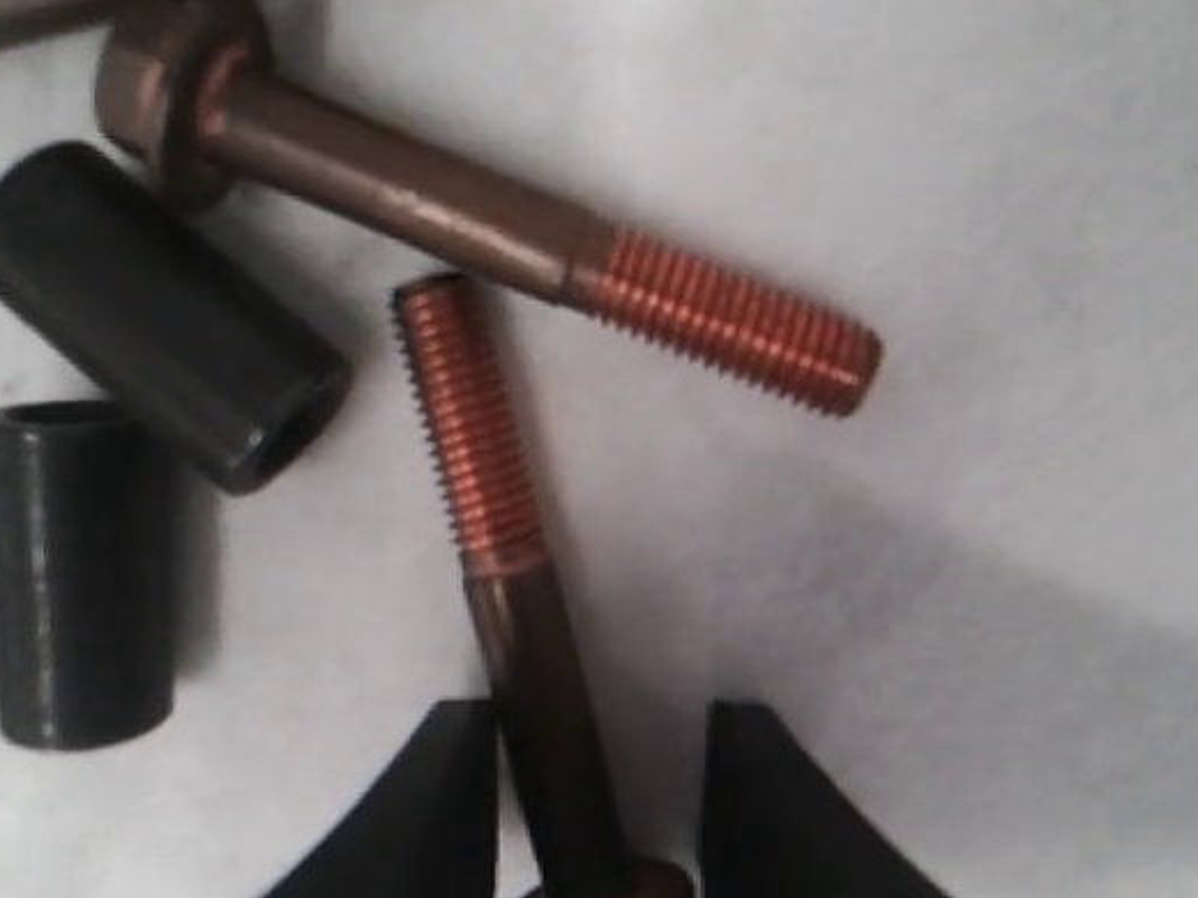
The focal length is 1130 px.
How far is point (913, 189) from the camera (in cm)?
10.4
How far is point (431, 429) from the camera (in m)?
0.107
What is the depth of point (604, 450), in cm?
11.5
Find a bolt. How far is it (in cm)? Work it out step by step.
Location: (192, 102)
Edges: (110, 45), (705, 363)
Size in pixels = sqrt((705 - 110)**2 + (363 - 45)**2) = 675 px
Physical size ~ 5.9 cm
Depth = focal length * physical size / size in pixels = 1130 * 5.9 / 675 = 9.9 cm
